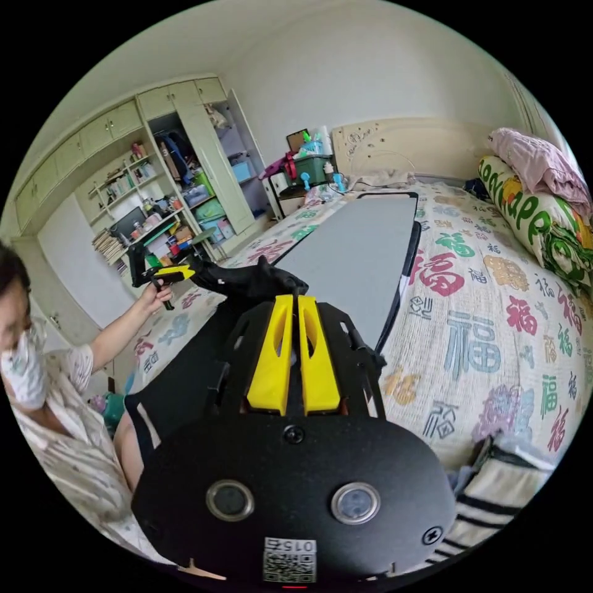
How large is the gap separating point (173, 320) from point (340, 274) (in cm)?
108.5

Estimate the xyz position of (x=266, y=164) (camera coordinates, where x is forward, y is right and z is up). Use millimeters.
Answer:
(3100, -650, 3060)

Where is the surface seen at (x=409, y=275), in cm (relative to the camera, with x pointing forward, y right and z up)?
(62.7, 47.3, 11.4)

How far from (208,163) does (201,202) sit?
866 millimetres

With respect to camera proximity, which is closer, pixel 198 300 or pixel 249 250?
pixel 198 300

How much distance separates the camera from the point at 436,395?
12.58 inches

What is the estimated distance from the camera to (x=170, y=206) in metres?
2.647

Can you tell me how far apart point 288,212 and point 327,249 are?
2234 millimetres

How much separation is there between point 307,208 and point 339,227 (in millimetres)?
914

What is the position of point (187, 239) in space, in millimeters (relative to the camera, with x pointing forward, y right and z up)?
(3038, -2232, 1301)

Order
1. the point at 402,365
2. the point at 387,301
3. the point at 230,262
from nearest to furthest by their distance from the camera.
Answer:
the point at 402,365 < the point at 387,301 < the point at 230,262

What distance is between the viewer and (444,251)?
2.154 feet

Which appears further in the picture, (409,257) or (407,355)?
(409,257)

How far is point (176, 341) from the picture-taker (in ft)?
2.681

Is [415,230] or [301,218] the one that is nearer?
[415,230]

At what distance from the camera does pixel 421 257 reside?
677 millimetres

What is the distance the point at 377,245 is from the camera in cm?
84.9

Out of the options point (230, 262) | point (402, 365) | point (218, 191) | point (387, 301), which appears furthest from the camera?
point (218, 191)

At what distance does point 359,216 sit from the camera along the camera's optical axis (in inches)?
47.79

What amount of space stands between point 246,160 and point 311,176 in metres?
2.240

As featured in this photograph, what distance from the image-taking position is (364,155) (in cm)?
200.0

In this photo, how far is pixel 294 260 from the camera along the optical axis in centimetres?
101.0

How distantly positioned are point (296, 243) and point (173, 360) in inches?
41.74
